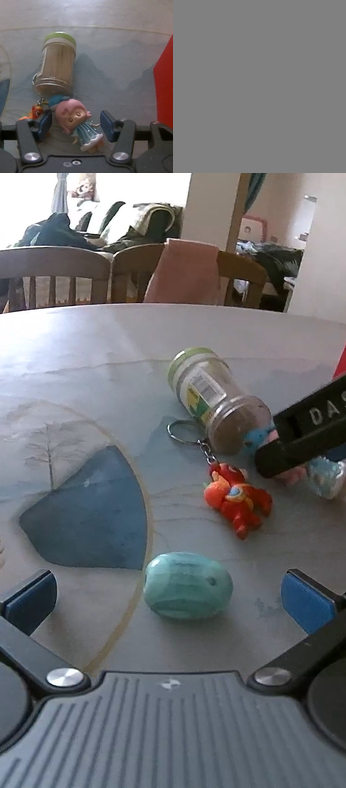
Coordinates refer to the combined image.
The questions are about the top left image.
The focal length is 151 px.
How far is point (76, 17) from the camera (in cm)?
26.7
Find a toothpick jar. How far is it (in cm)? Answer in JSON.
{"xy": [58, 64], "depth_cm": 16.5}
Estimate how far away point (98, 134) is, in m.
0.138
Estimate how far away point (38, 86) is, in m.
0.159
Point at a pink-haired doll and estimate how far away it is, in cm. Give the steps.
Location: (80, 120)
Opposite edges: (68, 134), (91, 116)
Apparent size = sqrt((91 - 68)^2 + (134 - 116)^2) = 29 px
Real size ≈ 2.9 cm
Depth = focal length * real size / apparent size = 151 * 2.9 / 29 = 15.1 cm
